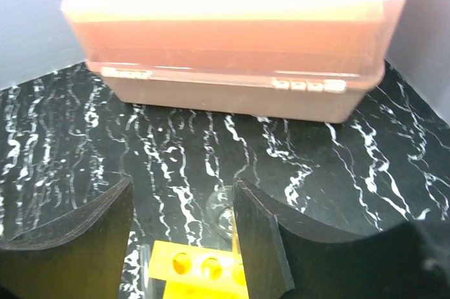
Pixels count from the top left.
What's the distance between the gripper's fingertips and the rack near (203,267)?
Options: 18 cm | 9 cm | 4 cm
18 cm
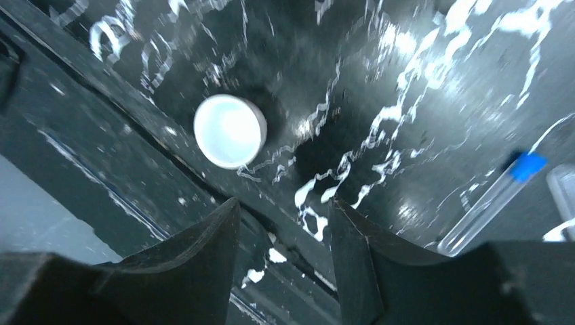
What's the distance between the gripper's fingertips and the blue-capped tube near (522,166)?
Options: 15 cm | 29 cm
15 cm
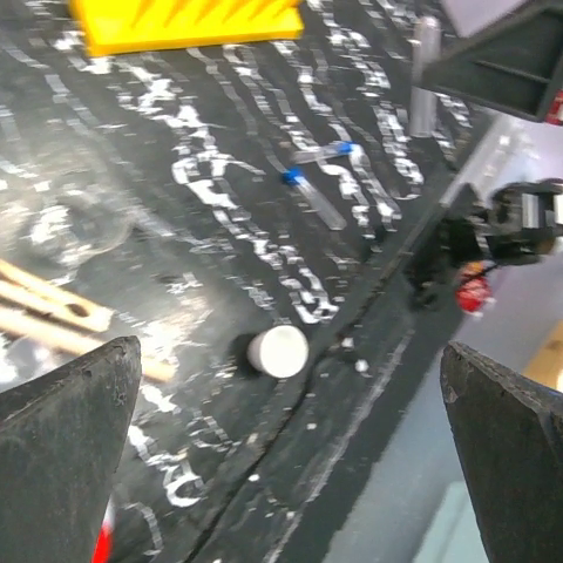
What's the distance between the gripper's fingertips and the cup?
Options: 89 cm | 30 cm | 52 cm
30 cm
